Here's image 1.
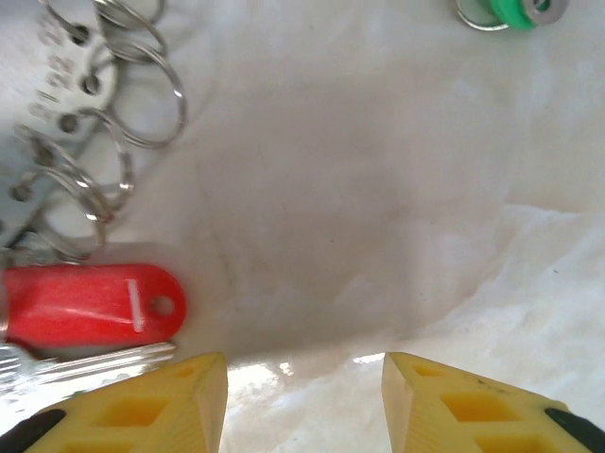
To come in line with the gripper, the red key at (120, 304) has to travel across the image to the right.
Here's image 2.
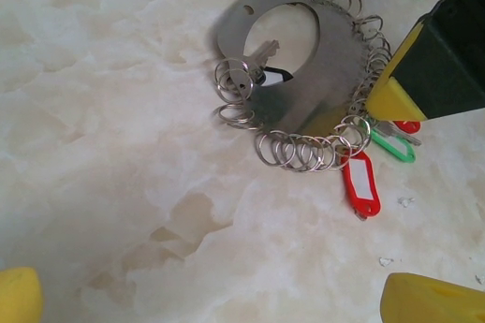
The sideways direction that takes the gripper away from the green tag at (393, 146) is left.
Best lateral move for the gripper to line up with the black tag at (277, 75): right.
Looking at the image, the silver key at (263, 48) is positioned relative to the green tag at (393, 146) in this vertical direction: up.
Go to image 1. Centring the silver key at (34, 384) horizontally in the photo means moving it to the right.
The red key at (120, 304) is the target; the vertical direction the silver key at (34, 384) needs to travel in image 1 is up.
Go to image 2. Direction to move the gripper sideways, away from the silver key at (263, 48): left.
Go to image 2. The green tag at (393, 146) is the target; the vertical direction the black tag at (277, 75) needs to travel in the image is down.
